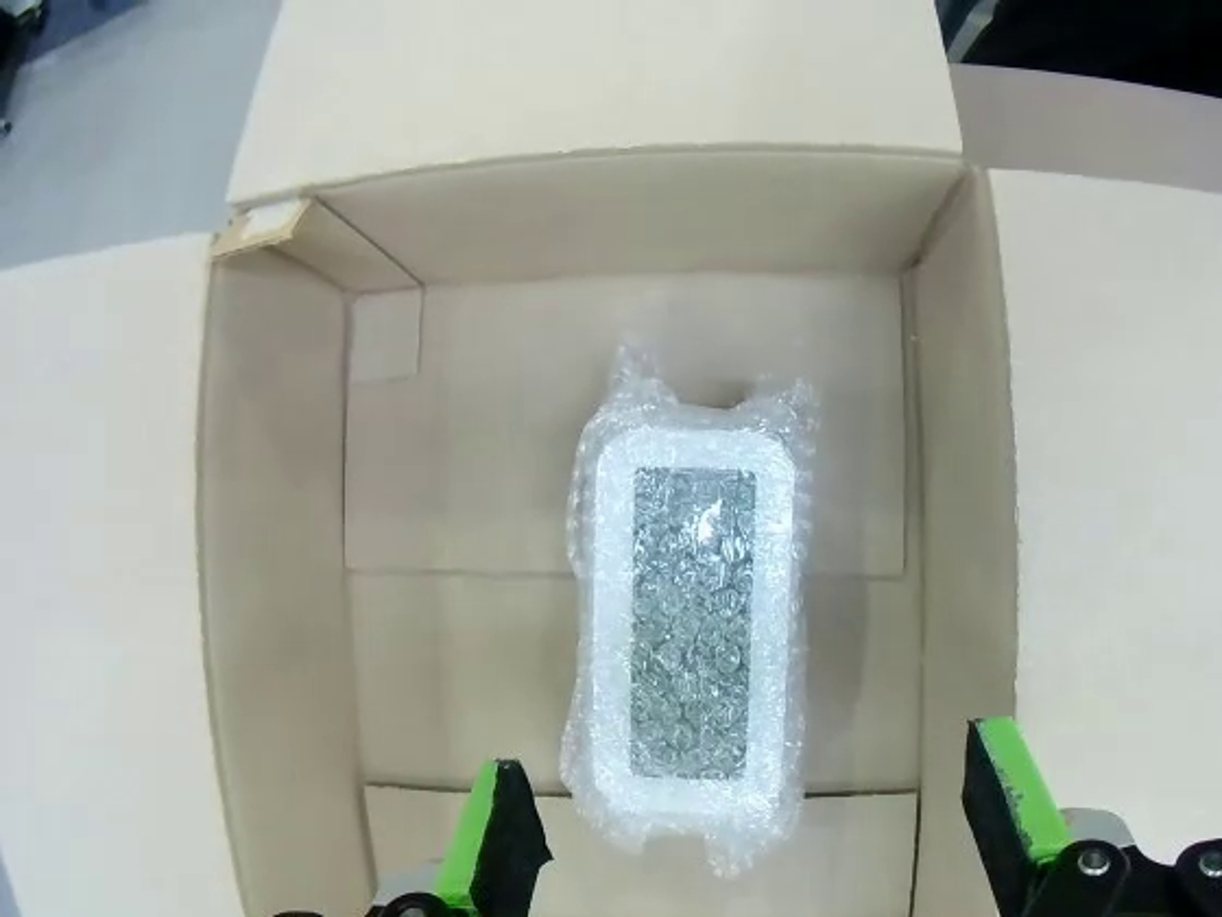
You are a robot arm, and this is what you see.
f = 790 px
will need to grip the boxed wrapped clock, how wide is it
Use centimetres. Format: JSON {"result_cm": 7.4}
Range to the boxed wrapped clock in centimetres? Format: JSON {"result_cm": 26.6}
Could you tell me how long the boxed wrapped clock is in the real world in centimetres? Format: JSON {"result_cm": 15.1}
